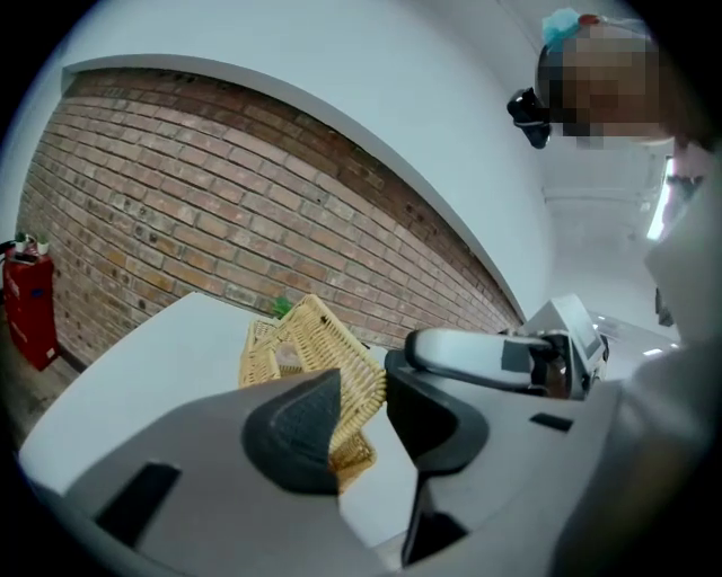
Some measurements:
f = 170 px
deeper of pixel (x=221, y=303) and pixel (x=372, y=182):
pixel (x=372, y=182)
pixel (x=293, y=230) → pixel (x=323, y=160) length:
26.4 cm
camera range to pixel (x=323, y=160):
49.8 cm
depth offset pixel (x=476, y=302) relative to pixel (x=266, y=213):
60.6 cm
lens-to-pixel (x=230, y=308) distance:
44.8 cm
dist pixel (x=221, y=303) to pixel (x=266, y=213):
31.5 cm
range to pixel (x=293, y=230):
51.4 cm
